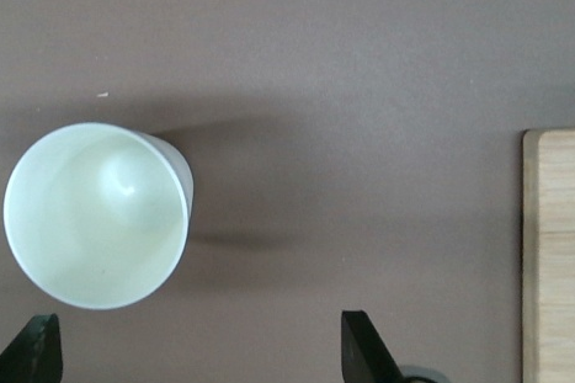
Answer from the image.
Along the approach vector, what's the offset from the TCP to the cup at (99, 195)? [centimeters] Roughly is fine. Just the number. 11
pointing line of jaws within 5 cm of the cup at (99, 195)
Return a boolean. false
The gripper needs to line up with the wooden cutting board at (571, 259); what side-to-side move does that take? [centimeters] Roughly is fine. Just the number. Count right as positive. 19
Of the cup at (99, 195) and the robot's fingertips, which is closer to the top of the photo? the cup at (99, 195)
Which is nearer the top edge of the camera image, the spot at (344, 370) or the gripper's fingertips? the gripper's fingertips
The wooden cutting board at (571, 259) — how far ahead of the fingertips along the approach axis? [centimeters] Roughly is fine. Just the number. 8
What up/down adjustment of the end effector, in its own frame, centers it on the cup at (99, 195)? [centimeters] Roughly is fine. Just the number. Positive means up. 2
